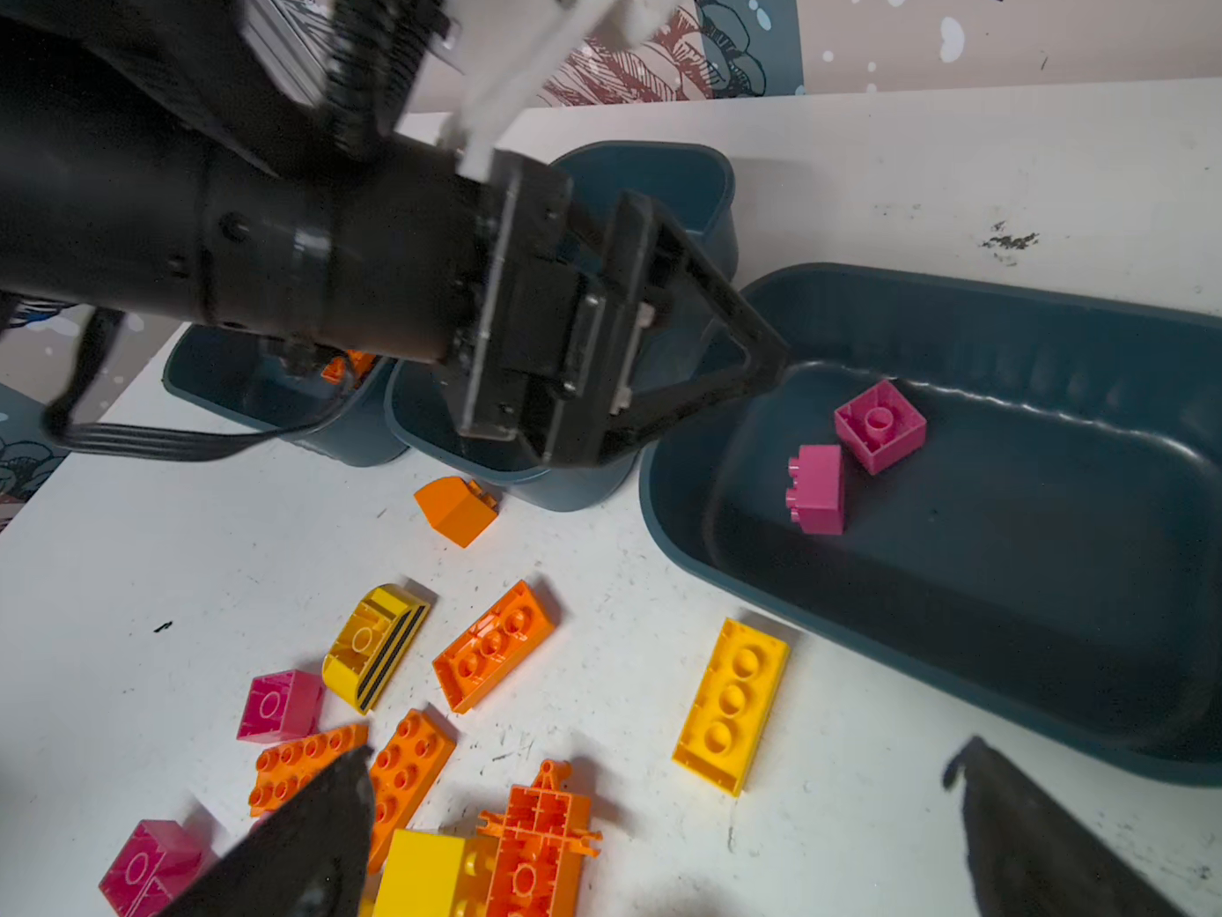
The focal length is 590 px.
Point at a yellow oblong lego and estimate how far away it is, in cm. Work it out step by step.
Pixel: (745, 670)
Opposite edges: (698, 694), (766, 720)
Apparent size = √((766 - 698)² + (720 - 694)²) = 73 px
Real size ≈ 3.2 cm
Depth = focal length · real size / apparent size = 590 · 3.2 / 73 = 25.9 cm
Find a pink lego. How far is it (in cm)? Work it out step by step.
Pixel: (879, 424)
Opposite edges: (859, 395), (901, 458)
Apparent size = √((901 - 859)² + (458 - 395)²) = 76 px
Real size ≈ 3.7 cm
Depth = focal length · real size / apparent size = 590 · 3.7 / 76 = 28.7 cm
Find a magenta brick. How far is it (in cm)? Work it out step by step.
Pixel: (281, 710)
Opposite edges: (247, 701), (318, 715)
Apparent size = √((318 - 247)² + (715 - 701)²) = 72 px
Real size ≈ 4.3 cm
Depth = focal length · real size / apparent size = 590 · 4.3 / 72 = 35.2 cm
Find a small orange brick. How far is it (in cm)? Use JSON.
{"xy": [404, 769], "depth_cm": 30.0}
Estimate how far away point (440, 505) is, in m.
0.36
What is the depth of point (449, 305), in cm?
15.6
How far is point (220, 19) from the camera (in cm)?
11.0
